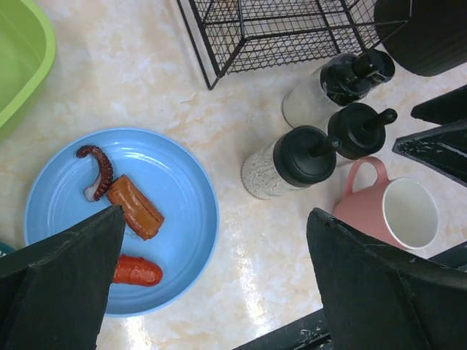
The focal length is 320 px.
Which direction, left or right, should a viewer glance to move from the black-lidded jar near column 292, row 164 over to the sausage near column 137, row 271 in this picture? left
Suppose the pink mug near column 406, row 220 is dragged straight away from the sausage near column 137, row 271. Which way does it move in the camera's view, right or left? right
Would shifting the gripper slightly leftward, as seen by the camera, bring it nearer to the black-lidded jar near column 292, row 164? no
